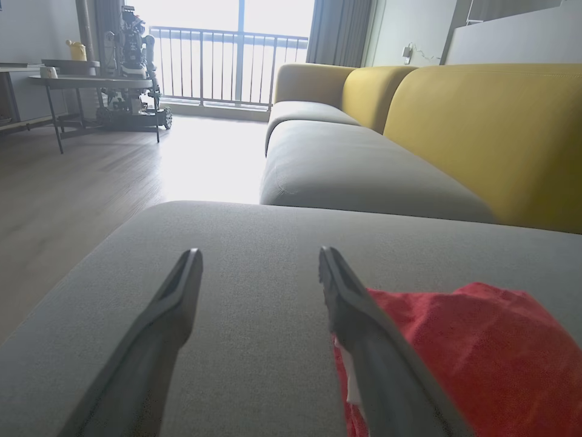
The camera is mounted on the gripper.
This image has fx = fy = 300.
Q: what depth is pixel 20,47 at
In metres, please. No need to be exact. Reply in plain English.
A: Looks like 2.0 m.
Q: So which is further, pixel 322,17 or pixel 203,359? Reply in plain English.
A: Probably pixel 322,17.
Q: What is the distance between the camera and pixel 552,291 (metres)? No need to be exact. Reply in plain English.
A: About 0.4 m from the camera.
